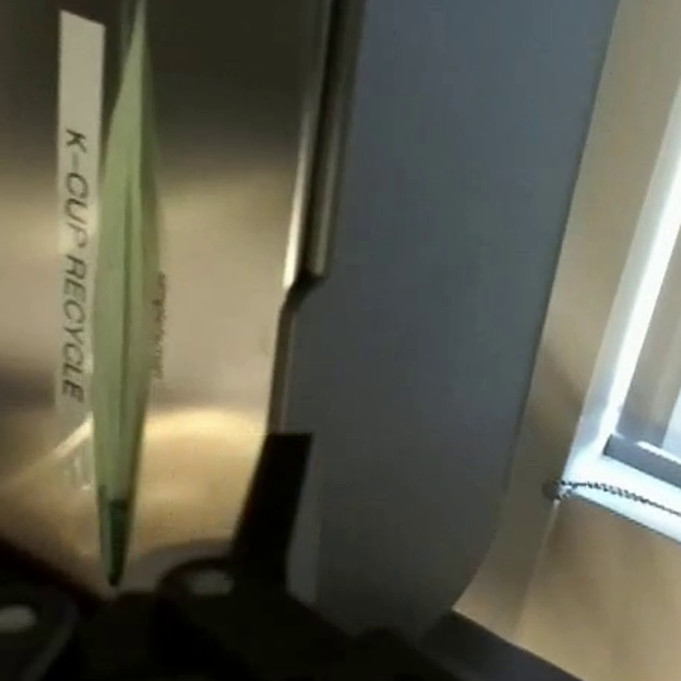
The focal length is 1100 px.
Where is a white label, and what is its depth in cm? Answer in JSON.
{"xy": [83, 35], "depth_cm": 23.4}
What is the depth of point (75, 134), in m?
0.24
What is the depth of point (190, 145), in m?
0.23
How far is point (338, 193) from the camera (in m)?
0.21
